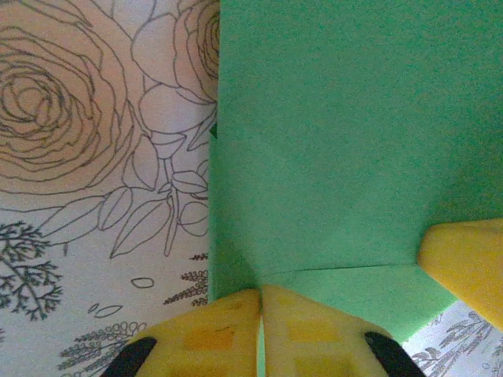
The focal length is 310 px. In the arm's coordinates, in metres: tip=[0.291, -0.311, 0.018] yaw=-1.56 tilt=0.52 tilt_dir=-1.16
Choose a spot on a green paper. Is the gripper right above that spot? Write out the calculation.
Green paper: at (360, 131)
Spot straight below the gripper: (260, 300)
Gap right in the image ≈ 0.031 m
Gap up in the image ≈ 0.051 m
Image right, in the arm's axes = (cos(yaw), sin(yaw)) = (cos(-1.56), sin(-1.56)) = (0.011, -1.000)
Image up, in the arm's axes = (-sin(yaw), cos(yaw)) = (1.000, 0.011)
Move = gap right × image right + gap up × image up = 0.031 × (0.011, -1.000) + 0.051 × (1.000, 0.011) = (0.051, -0.030) m
Target = tip + move = (0.291, -0.311) + (0.051, -0.030) = (0.342, -0.341) m
Length of the move = √(0.051² + (-0.030)²) = 0.059 m
Lined up (within 0.02 m)? 0.059 ≥ 0.02, so no
